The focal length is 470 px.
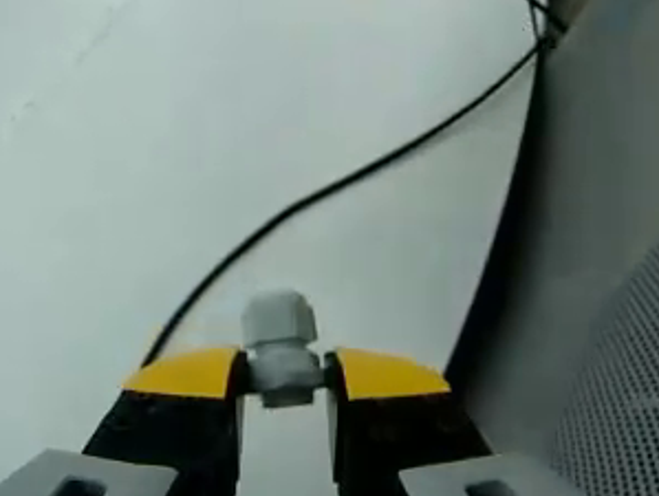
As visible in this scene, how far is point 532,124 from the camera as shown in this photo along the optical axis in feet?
1.23

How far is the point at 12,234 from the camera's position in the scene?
16.96 inches

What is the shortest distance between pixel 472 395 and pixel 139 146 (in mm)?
383

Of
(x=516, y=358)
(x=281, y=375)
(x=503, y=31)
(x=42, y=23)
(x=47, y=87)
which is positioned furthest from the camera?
(x=42, y=23)

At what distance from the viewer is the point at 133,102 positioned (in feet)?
1.56

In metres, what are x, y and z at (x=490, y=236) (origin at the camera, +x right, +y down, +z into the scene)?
(0.117, -0.004, 0.329)

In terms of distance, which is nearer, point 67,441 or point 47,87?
point 67,441

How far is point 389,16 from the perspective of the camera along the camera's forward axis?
449mm

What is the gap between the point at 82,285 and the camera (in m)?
0.39

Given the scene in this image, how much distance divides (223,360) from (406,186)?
278mm

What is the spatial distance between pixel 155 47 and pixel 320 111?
0.862 ft

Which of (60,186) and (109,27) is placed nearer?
(60,186)

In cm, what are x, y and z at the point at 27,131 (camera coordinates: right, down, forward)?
(-39.1, -13.4, 50.3)

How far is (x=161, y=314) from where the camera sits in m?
0.36

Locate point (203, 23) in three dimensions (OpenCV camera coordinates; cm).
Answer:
(-15.5, -27.5, 51.5)

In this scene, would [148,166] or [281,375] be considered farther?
[148,166]

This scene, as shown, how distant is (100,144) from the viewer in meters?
0.46

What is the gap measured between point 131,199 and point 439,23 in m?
0.36

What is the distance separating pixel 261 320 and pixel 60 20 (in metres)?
0.76

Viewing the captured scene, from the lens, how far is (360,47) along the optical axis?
0.44m

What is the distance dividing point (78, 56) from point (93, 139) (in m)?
0.20

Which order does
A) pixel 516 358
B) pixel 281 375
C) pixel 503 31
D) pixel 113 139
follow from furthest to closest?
pixel 113 139 → pixel 503 31 → pixel 516 358 → pixel 281 375

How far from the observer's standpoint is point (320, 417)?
0.30 meters
